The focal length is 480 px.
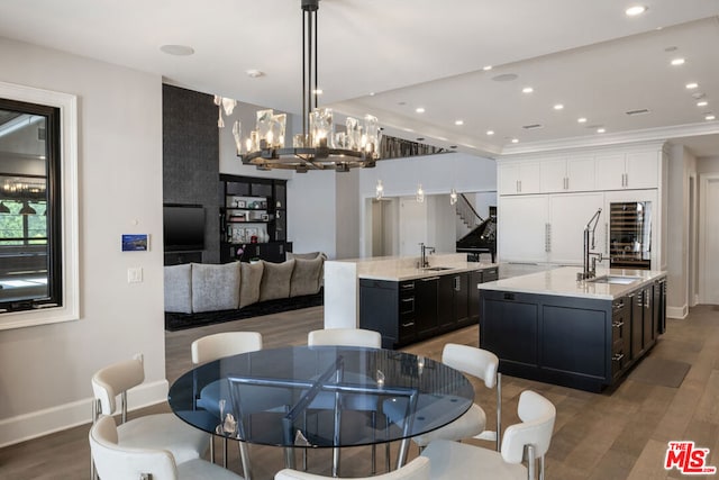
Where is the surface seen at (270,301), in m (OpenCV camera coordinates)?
(-1.54, 1.07, 8.38)

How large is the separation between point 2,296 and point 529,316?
420 centimetres

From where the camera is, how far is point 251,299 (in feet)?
25.1

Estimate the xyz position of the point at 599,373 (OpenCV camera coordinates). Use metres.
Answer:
(2.06, 1.15, 4.16)

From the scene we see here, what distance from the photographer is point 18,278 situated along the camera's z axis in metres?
3.34

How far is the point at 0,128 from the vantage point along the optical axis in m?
3.24

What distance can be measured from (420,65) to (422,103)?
1.76 metres

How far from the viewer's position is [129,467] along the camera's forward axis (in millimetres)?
1602

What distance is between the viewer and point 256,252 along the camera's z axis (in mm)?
12633

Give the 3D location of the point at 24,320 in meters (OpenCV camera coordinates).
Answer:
(-2.30, 0.56, 3.33)

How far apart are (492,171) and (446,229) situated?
8.98 ft

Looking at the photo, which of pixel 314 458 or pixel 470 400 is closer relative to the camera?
pixel 470 400

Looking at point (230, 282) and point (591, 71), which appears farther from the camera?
point (230, 282)

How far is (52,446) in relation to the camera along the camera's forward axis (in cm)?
318

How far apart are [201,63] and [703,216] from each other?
29.4 feet

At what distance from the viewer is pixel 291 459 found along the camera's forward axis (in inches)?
86.4

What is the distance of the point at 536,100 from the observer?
17.8 ft

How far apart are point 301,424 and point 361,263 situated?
4082 mm

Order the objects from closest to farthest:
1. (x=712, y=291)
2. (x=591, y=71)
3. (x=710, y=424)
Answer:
(x=710, y=424) < (x=591, y=71) < (x=712, y=291)

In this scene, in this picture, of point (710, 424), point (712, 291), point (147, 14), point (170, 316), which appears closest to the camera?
point (147, 14)

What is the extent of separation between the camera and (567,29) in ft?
10.4

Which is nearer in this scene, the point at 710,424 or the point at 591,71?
the point at 710,424

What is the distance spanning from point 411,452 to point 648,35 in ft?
11.3
